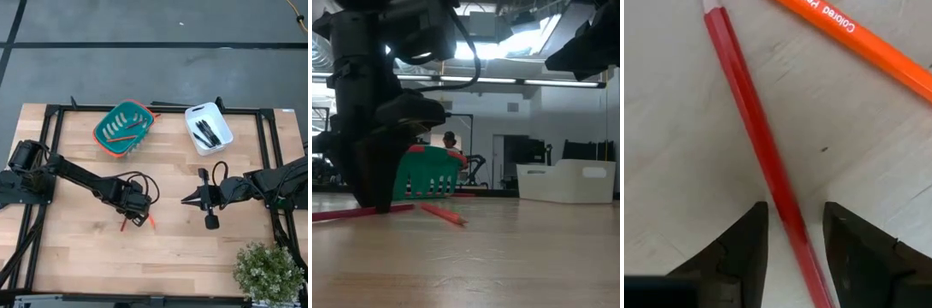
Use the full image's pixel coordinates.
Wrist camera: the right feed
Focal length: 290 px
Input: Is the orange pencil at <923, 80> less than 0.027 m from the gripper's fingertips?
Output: no
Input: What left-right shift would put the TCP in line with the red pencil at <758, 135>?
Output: Around 1.1 cm left.
